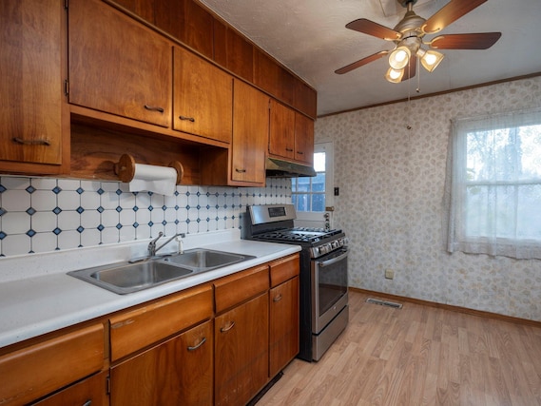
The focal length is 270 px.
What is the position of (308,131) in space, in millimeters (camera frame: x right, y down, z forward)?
(389, -733, 2757)

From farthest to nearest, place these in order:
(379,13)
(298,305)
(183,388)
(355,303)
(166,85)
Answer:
(355,303) > (298,305) > (379,13) > (166,85) > (183,388)

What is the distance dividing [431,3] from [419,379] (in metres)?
2.40

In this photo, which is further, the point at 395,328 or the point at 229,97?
the point at 395,328

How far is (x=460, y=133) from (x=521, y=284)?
62.4 inches

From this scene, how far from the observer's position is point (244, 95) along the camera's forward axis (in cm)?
193

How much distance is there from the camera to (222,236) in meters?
2.16

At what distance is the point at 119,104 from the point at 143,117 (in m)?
0.12

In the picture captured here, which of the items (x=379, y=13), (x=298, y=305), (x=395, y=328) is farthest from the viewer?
(x=395, y=328)

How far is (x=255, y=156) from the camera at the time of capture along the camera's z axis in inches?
81.2

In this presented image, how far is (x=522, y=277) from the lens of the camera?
2597mm

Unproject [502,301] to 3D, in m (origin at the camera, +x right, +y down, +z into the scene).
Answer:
(2.31, 0.98, 2.69)

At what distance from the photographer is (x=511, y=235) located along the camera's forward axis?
2606 millimetres

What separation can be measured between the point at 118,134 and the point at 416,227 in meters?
3.07

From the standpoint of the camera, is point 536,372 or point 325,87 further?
point 325,87

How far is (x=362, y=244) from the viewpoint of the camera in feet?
11.3

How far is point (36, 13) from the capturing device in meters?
0.94

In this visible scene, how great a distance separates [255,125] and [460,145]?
7.31 feet

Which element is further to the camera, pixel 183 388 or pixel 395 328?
pixel 395 328

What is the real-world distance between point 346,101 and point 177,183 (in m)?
2.42

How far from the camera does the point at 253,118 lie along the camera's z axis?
202 centimetres

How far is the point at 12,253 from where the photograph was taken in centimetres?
117

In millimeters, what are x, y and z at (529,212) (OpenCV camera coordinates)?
(2404, 87, 2519)
